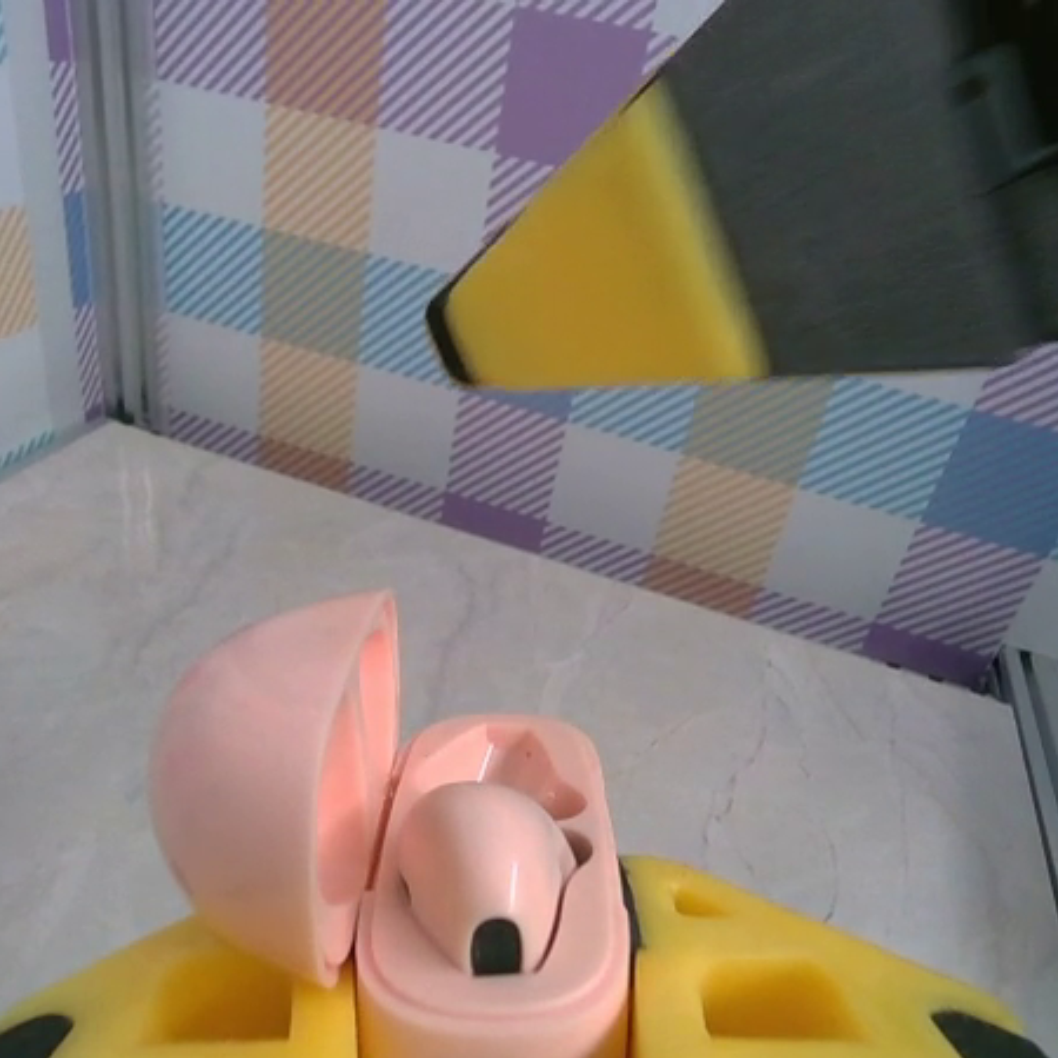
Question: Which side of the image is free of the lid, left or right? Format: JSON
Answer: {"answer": "right"}

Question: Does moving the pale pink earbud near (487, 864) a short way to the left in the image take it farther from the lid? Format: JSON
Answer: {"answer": "no"}

